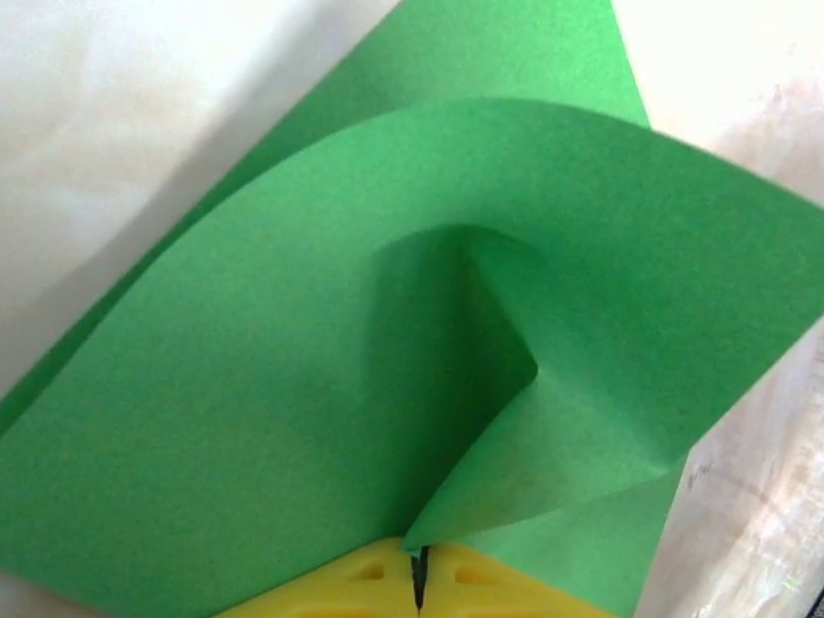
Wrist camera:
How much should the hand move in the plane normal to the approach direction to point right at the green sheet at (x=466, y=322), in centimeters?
Go 0.6 cm to the right and 3.9 cm up.
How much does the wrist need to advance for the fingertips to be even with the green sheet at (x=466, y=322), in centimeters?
0.5 cm in the pointing direction.
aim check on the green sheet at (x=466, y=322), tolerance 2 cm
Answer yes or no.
no
